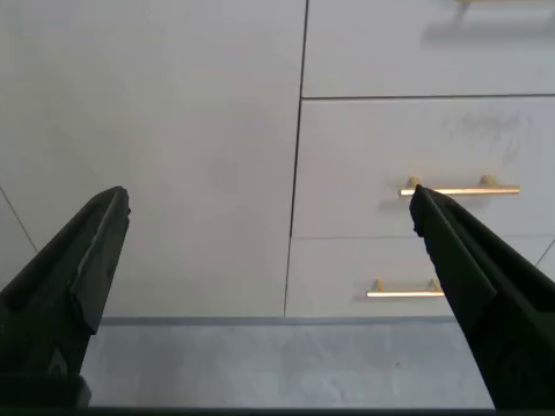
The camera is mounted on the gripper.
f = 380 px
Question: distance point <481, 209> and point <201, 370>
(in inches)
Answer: 22.8in

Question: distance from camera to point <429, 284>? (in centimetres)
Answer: 78.3cm

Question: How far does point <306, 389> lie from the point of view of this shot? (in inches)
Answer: 28.5in

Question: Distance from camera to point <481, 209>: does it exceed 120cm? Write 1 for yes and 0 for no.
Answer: 0

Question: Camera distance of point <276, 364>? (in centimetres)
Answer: 74.9cm

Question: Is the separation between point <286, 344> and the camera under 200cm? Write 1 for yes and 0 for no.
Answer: 1

